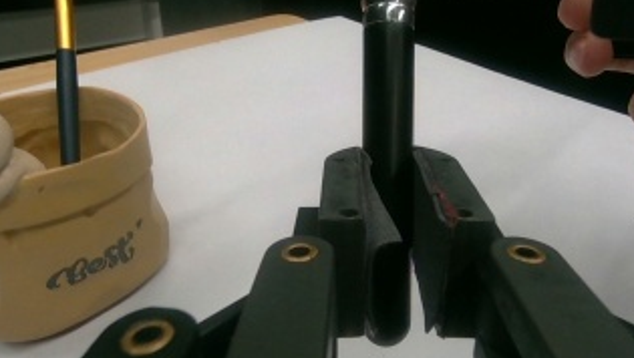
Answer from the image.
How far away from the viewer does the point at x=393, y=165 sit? 88 millimeters
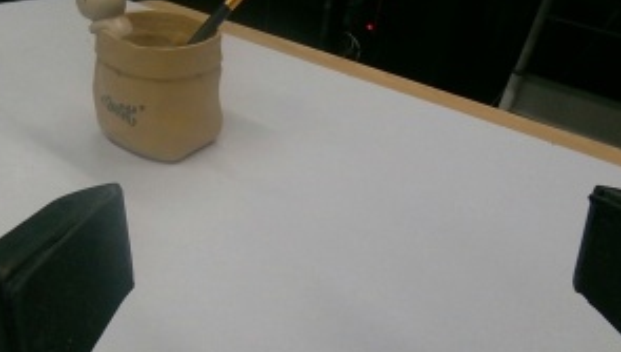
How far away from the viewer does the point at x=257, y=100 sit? 395 millimeters
